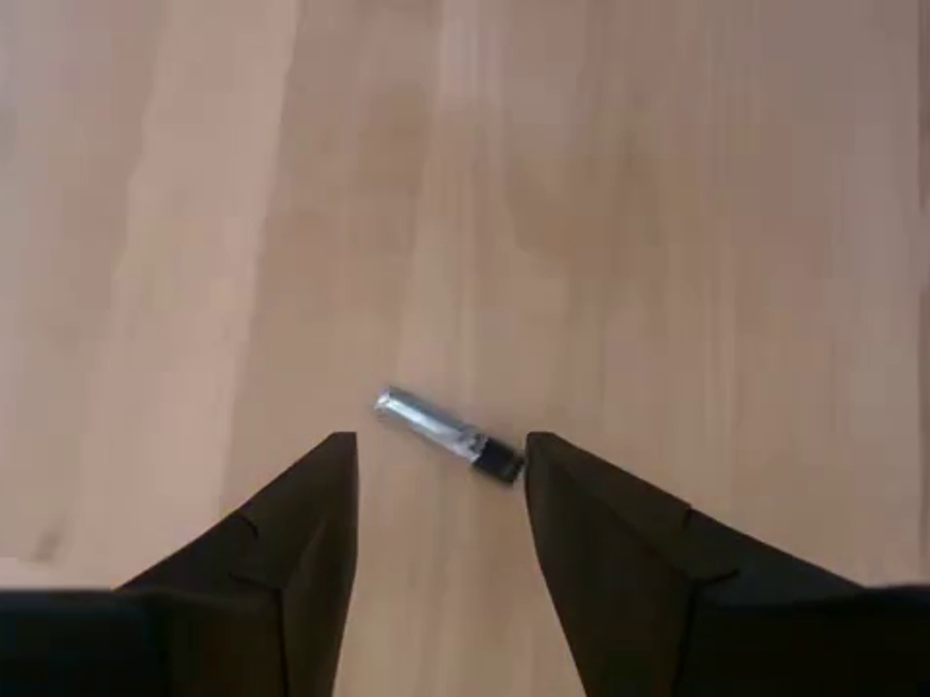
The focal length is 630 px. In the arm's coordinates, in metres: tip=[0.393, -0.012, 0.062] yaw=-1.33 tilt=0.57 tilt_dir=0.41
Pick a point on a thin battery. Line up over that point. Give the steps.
Thin battery: at (495, 457)
Going straight down, the gripper lands at: (458, 473)
Gap right in the image ≈ 0.010 m
Gap up in the image ≈ 0.005 m
Image right, in the arm's axes = (cos(yaw), sin(yaw)) = (cos(-1.33), sin(-1.33)) = (0.238, -0.971)
Image up, in the arm's axes = (-sin(yaw), cos(yaw)) = (0.971, 0.238)
Move = gap right × image right + gap up × image up = 0.010 × (0.238, -0.971) + 0.005 × (0.971, 0.238) = (0.007, -0.009) m
New position = tip + move = (0.393, -0.012) + (0.007, -0.009) = (0.400, -0.021) m
Distance to move = √(0.007² + (-0.009)²) = 0.011 m
Lined up already (within 0.02 m)? 0.011 < 0.02, so yes
